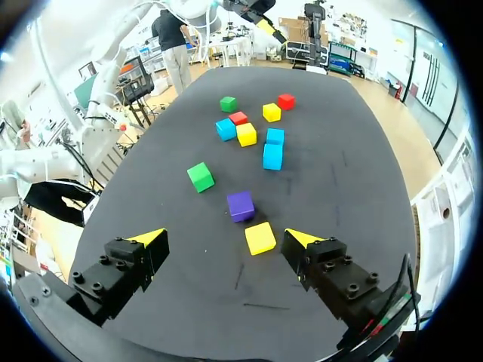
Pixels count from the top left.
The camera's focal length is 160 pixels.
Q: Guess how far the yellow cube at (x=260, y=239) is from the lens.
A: It's about 170 mm away.
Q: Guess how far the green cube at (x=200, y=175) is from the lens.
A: It's about 236 mm away.
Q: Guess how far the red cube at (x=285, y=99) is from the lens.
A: It's about 342 mm away.
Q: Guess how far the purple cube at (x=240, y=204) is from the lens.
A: It's about 201 mm away.
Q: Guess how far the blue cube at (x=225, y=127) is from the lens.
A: It's about 299 mm away.
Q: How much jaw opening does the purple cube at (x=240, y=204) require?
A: Probably around 29 mm.
